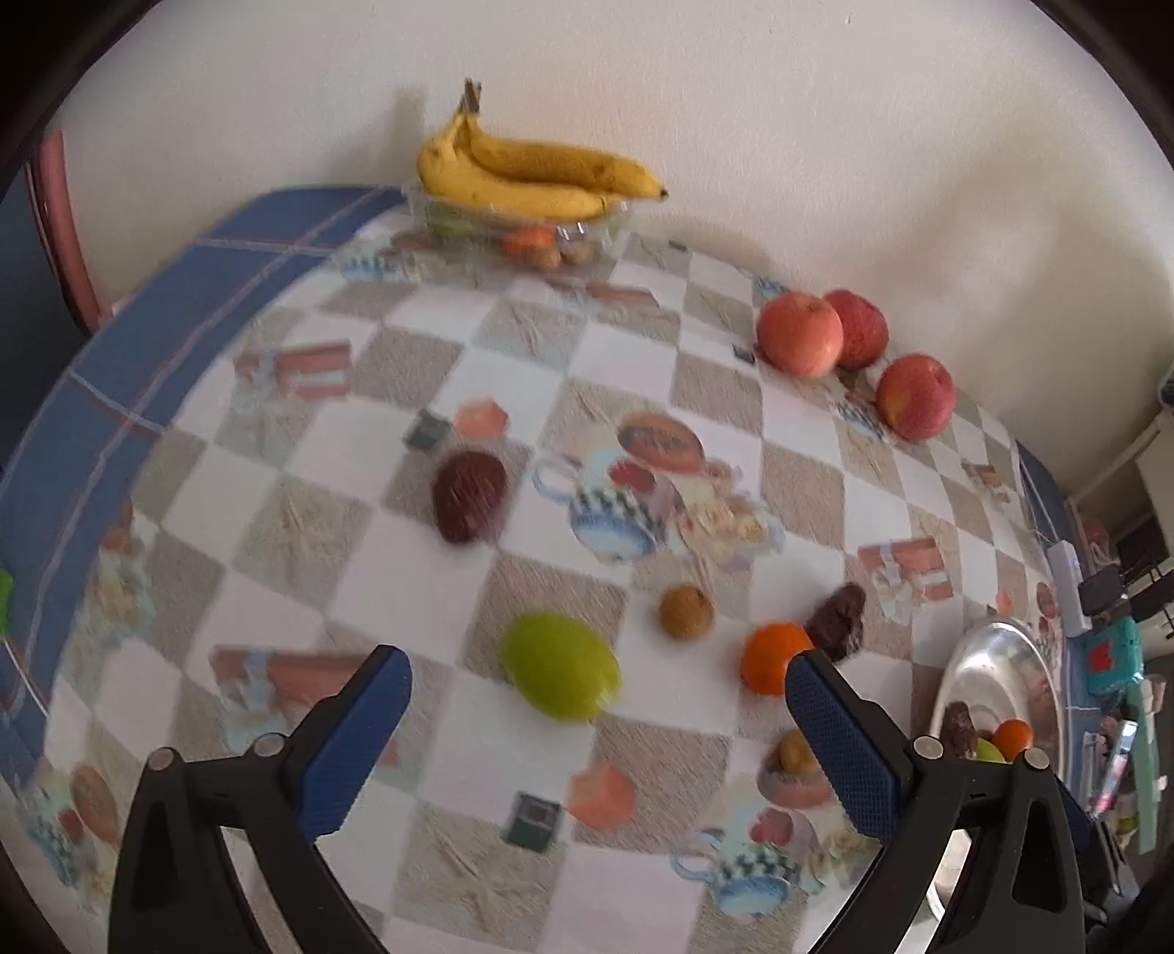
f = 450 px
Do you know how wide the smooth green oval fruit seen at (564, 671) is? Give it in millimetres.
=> 49
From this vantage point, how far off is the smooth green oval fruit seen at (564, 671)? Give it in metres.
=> 0.16
